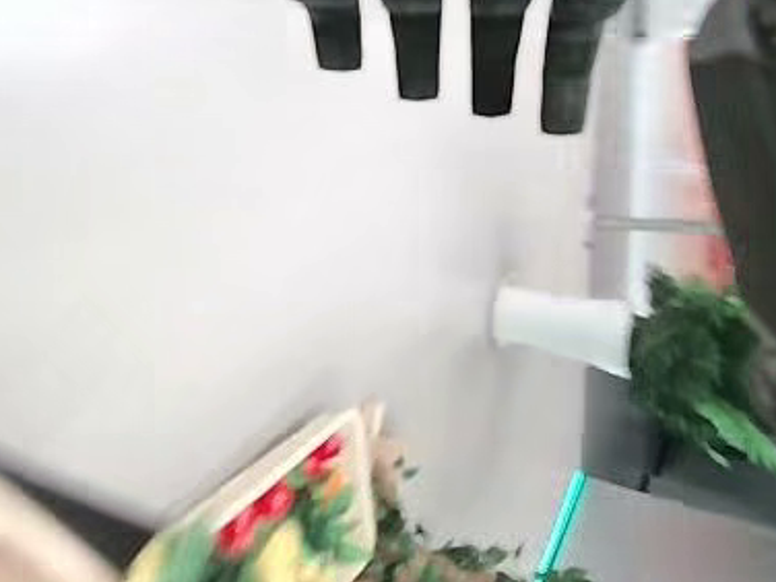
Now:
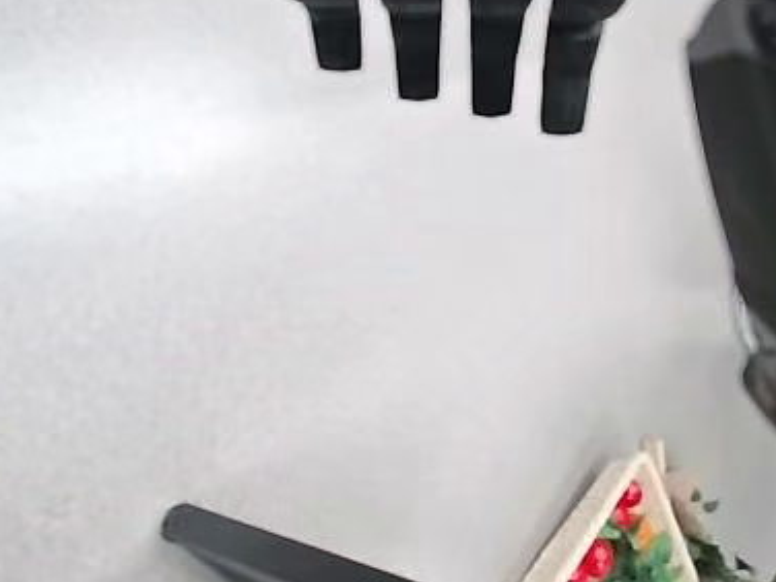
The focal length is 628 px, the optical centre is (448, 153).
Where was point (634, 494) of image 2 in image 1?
[333, 447]
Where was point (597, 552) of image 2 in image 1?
[276, 495]
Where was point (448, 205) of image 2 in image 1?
[211, 119]
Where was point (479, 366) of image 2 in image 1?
[201, 291]
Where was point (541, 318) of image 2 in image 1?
[288, 262]
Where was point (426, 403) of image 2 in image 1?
[122, 313]
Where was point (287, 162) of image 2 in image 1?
[9, 6]
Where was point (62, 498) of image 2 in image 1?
out of view
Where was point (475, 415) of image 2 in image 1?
[181, 339]
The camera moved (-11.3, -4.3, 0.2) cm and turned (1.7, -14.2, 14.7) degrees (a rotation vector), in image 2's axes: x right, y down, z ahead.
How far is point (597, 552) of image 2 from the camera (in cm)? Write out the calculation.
Match in image 1: (276, 495)
Lens distortion: small
Corrected for the turn = (276, 495) rotated by (-1.7, 14.2, -14.7) degrees = (526, 525)
Shift in x = 526 − 597 = -71 px
Pixels from centre = 526 − 448 = 78 px
Depth = (focal length × move right − pixels from centre × move ahead) / shift = (628 × (-11.3) − 78 × 0.2) / (-71) = (-7096.4 − 15.6) / (-71) = -7112 / (-71) = 100.2 cm
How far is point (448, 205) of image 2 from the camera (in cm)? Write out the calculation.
Match in image 1: (211, 119)
Lens distortion: small
Corrected for the turn = (211, 119) rotated by (-1.7, 14.2, -14.7) degrees = (377, 177)
Shift in x = 377 − 448 = -71 px
Pixels from centre = 377 − 448 = -71 px
Depth = (focal length × move right − pixels from centre × move ahead) / shift = (628 × (-11.3) − (-71) × 0.2) / (-71) = (-7096.4 − (-14.2)) / (-71) = -7082.2 / (-71) = 99.7 cm
